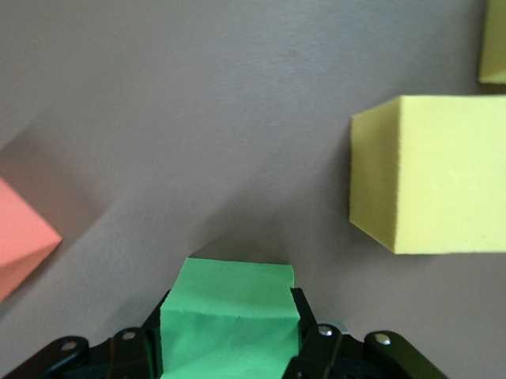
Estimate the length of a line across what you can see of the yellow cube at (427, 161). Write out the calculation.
Physical size ≈ 5.9 cm
Edge pixels: (427, 95), (427, 253)
Size in pixels = 253 − 95 = 158 px
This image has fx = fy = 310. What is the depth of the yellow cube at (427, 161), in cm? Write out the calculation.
Distance = focal length × physical size / size in pixels = 310 × 5.9 / 158 = 11.6 cm
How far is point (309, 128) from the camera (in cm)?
17.0
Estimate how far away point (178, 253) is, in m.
0.178
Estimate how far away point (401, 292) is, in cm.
18.0
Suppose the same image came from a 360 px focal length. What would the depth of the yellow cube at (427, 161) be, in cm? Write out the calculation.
Distance = focal length × physical size / size in pixels = 360 × 5.9 / 158 = 13.4 cm
